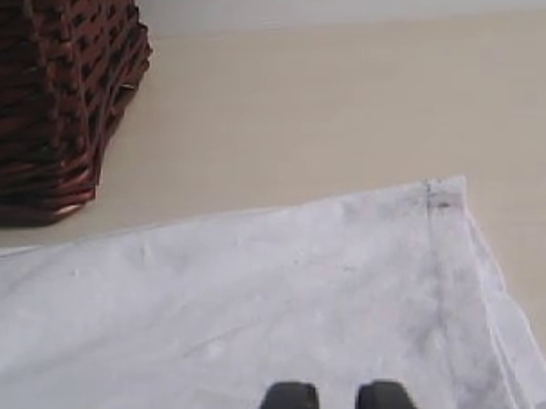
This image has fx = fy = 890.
What's the as-the-crow-flies distance from the surface at (408, 377) to the surface at (280, 127), in cm? about 23.4 cm
Please report the distance between the lens and the surface at (343, 327). Report lengths in cm. about 39.5 cm
Quick one: depth of the surface at (408, 377), in cm? about 36.5 cm
The surface at (123, 164) to the surface at (273, 341), how far, in cm? about 19.3 cm
